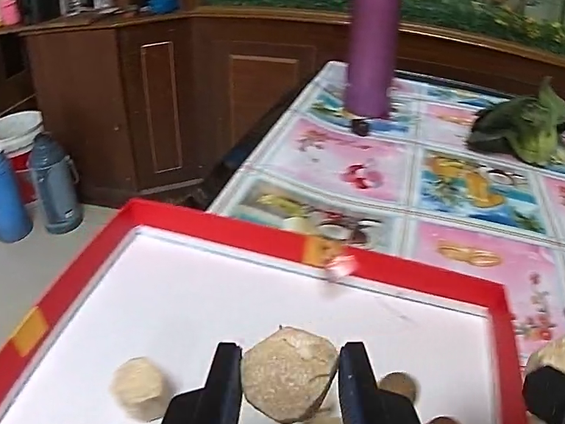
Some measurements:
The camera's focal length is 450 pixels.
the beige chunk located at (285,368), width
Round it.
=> 1 inch
